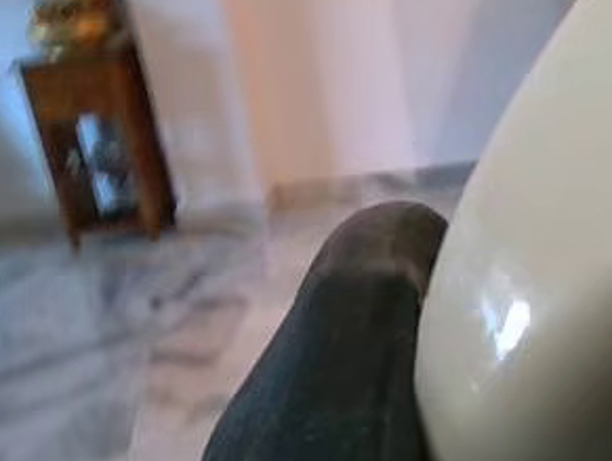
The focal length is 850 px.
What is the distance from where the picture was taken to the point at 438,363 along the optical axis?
6.0cm

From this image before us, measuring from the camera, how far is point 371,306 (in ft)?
0.215

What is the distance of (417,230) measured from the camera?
77 mm

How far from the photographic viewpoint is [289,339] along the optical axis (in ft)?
0.229

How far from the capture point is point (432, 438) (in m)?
0.059

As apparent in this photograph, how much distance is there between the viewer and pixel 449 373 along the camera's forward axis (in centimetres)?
5.8

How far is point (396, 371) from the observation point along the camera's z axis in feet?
0.199

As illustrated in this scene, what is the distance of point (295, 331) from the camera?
0.069 m

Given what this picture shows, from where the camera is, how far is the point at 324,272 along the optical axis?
76 millimetres
